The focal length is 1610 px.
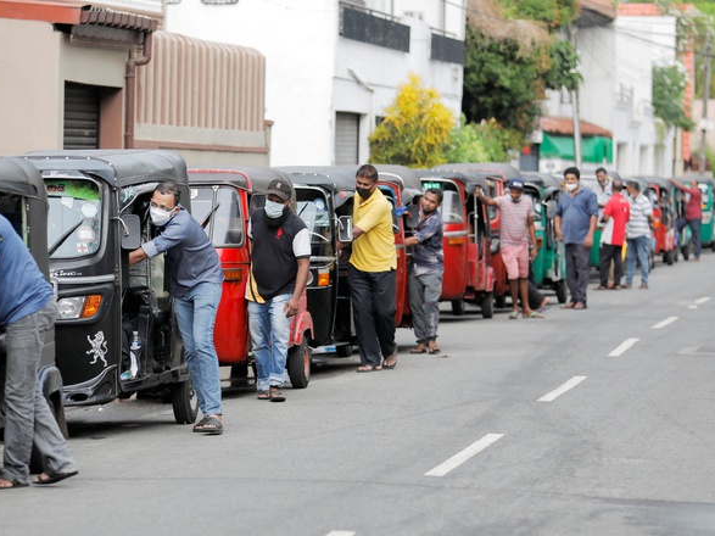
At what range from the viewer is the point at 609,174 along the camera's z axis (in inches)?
1478

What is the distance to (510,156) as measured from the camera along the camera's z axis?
146ft

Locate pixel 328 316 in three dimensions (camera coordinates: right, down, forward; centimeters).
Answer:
(-29, 48, 1620)

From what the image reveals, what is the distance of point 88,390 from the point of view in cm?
1163

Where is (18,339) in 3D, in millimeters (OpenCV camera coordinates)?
(-2022, 425, 9634)

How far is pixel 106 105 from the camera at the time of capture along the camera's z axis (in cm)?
2410

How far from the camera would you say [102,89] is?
23972mm

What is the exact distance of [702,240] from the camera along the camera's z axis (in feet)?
153

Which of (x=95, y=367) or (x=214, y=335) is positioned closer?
(x=95, y=367)

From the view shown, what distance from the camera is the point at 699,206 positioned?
41061mm

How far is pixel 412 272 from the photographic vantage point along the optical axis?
18.5 metres

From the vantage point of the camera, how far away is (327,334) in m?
16.2

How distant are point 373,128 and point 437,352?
17052 millimetres

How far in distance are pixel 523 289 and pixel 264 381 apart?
965 cm

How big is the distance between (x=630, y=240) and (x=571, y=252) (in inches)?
228

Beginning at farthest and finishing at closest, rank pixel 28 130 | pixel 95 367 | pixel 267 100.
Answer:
pixel 267 100 → pixel 28 130 → pixel 95 367

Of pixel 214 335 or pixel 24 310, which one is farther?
pixel 214 335

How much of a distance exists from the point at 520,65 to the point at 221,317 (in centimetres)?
3083

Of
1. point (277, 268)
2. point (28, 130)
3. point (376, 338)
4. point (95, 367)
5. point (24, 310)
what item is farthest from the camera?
point (28, 130)

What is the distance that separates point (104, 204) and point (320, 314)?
4416 millimetres

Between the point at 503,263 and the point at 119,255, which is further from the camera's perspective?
the point at 503,263

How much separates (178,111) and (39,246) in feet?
52.9

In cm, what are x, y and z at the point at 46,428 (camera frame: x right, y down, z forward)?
(-189, 98, 982)
